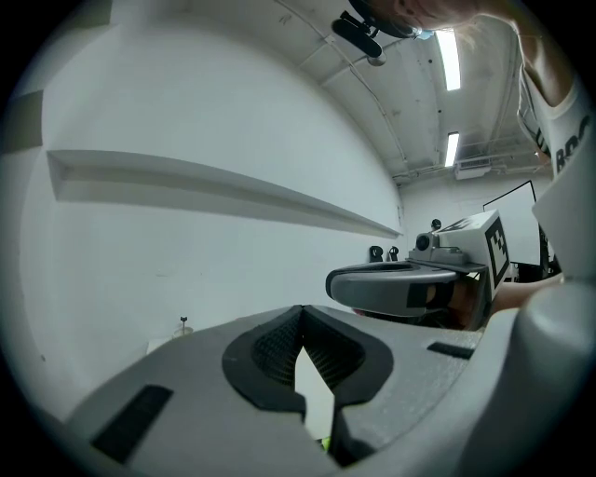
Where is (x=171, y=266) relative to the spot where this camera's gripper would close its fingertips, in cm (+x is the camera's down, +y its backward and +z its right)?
(7.9, -38.0, -57.3)

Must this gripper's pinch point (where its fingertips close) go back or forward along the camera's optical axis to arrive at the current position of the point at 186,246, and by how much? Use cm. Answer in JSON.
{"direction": "forward", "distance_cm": 43.3}

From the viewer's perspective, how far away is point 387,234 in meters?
2.768

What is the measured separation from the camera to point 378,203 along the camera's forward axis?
2037mm

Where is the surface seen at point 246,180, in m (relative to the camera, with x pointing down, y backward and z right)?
(-0.287, -0.656, -0.268)

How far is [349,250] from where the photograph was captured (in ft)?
4.946

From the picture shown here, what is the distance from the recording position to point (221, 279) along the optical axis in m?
0.636

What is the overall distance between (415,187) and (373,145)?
253.9 centimetres

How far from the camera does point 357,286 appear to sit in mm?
91

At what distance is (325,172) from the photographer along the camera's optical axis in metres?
1.070

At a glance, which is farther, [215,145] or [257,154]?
[257,154]

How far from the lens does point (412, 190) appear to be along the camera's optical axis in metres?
3.782

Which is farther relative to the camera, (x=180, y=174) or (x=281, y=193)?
(x=281, y=193)

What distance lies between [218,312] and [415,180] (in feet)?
18.615

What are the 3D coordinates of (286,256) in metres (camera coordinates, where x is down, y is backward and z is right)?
(0.129, -0.920, -0.088)

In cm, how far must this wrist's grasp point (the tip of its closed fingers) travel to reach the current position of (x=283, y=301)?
85.3

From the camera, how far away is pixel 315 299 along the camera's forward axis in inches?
42.40

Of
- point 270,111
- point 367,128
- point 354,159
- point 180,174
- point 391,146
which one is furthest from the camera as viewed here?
point 391,146

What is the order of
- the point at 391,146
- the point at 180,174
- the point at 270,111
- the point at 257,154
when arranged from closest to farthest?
1. the point at 180,174
2. the point at 257,154
3. the point at 270,111
4. the point at 391,146

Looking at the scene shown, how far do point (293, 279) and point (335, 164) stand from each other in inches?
42.59

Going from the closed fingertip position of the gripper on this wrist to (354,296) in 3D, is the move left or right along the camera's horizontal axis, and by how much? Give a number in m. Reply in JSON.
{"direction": "right", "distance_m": 0.031}

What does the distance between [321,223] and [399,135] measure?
116.94 inches

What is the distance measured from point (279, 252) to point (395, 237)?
11.742 feet

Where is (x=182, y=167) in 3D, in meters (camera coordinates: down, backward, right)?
(-0.299, -0.464, -0.498)

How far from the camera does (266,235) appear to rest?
83.6cm

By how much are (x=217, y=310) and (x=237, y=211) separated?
0.525m

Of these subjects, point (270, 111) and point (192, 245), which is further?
point (270, 111)
